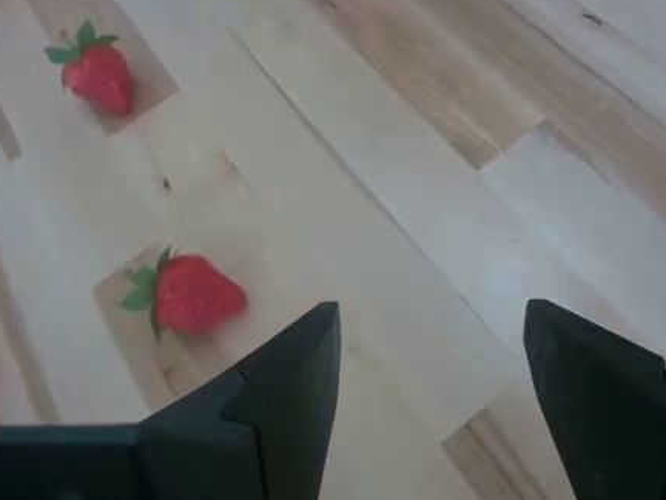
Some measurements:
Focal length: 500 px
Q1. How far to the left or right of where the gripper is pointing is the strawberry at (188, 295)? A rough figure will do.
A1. left by 9 centimeters

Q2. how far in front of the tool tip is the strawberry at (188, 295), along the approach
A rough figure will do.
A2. 9 centimeters

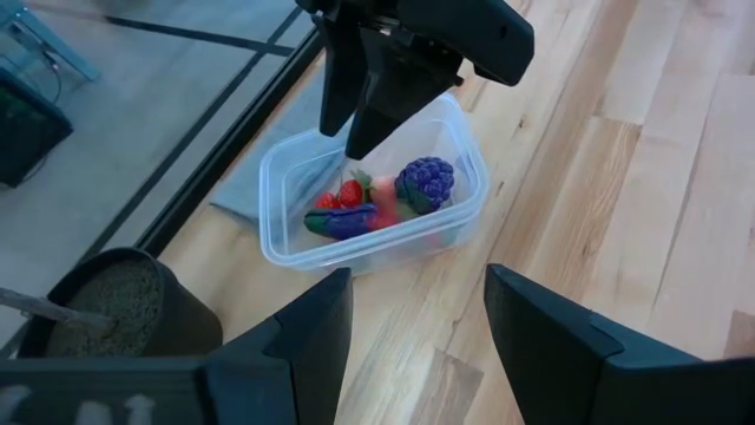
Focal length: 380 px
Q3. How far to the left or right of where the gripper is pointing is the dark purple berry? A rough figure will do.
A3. right by 3 centimeters

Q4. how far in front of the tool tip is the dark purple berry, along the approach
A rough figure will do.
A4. 22 centimeters

